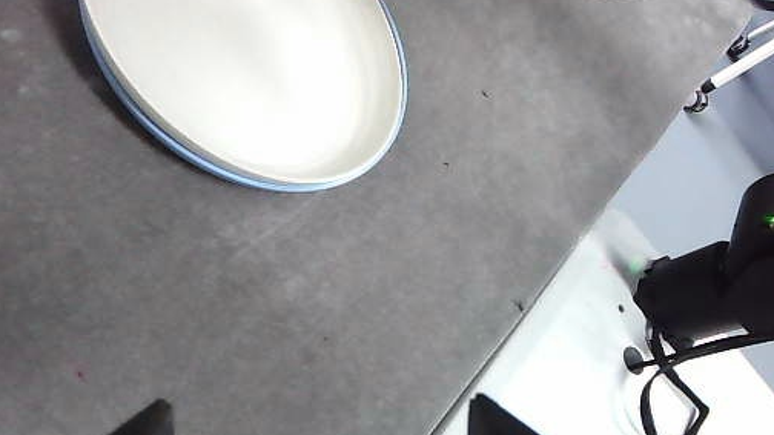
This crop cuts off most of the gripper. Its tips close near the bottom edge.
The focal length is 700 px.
<question>Horizontal alignment with the white plate at [241, 26] requires moving which way, left or right?
Options: left | right</question>
<answer>left</answer>
<question>Along the gripper's axis, how far is the white plate at [241, 26] ahead of the jaws?
Options: 9 cm | 4 cm | 17 cm | 33 cm</question>
<answer>33 cm</answer>
<question>camera view, up or down, to get the fingers pointed at the white plate at [241, 26]
Options: down | up</question>
<answer>up</answer>
